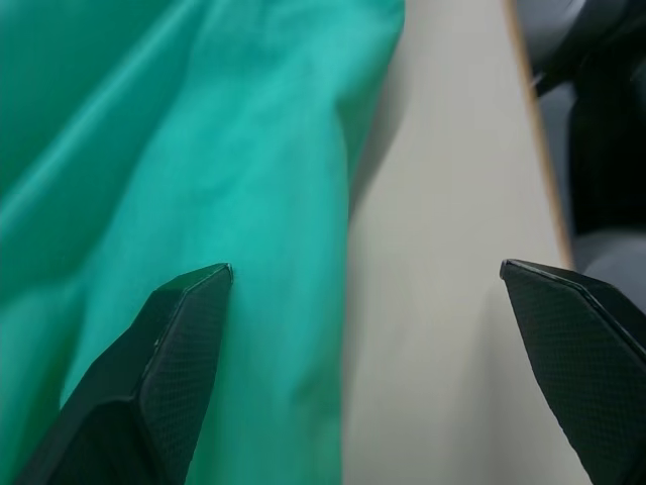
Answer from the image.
Prompt: For this image, determine the depth of pixel <251, 317>. Tell me briefly.
Response: Estimated at 9.6 centimeters.

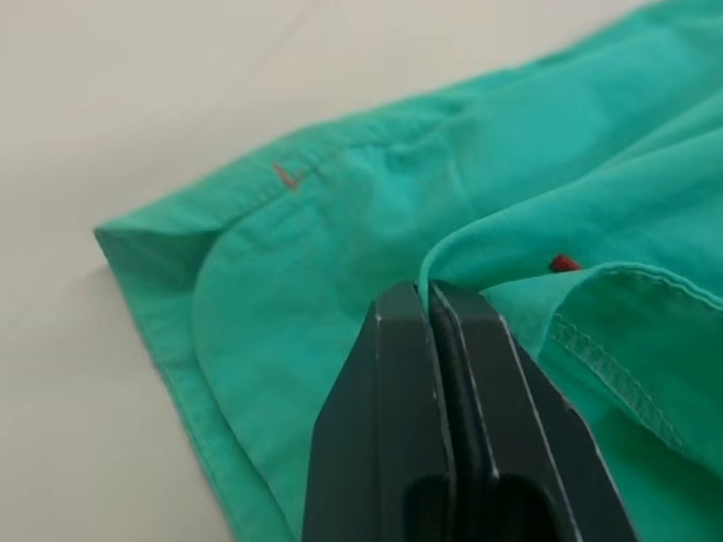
Prompt: For this image, determine the depth of pixel <147, 319>. Tell me briefly.
Response: Estimated at 13.5 centimeters.

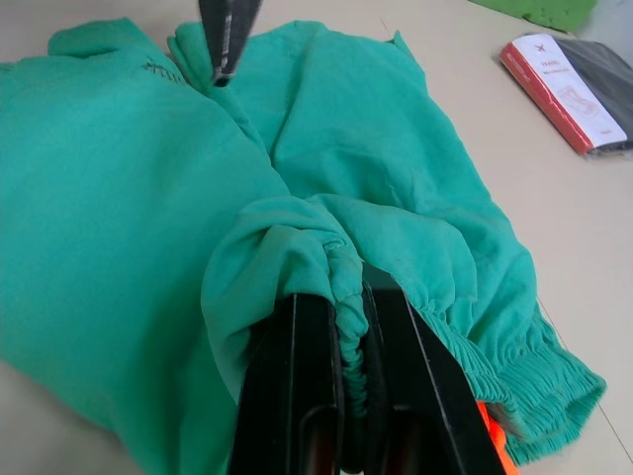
Prompt: For this image, determine the depth of pixel <474, 236>. Tell me briefly.
Response: Estimated at 18.6 centimeters.

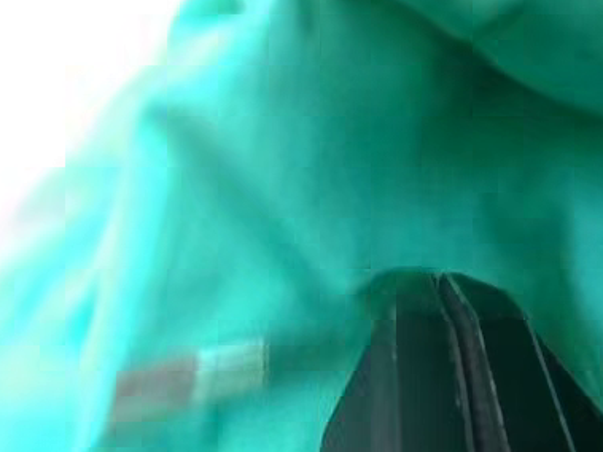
Prompt: For this image, determine the depth of pixel <306, 363>. Tell me briefly.
Response: Estimated at 8.8 centimeters.

